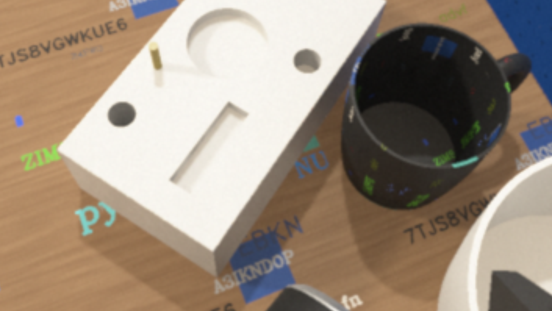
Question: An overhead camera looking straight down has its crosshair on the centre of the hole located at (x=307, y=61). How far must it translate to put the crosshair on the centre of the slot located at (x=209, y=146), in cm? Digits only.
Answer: 7

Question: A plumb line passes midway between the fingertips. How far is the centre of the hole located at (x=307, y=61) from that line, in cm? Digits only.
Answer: 16

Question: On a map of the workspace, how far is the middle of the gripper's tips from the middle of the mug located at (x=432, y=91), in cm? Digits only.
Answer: 15

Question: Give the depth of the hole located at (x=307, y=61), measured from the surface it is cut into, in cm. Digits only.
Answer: 2

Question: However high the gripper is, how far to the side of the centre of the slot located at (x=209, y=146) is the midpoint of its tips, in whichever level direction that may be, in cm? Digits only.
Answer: 11

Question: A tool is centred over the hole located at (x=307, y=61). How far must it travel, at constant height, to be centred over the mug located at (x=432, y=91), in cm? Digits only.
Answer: 6

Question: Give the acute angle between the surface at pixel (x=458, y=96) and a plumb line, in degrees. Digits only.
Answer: 4

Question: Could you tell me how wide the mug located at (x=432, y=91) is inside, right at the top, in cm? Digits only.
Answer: 7

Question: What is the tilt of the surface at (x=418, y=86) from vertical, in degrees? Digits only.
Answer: 6

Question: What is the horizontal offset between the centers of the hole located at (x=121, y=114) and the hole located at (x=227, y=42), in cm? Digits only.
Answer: 6

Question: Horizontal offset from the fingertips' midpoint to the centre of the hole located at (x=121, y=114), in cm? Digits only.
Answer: 14

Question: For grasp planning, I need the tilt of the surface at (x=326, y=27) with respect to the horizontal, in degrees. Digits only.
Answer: 0

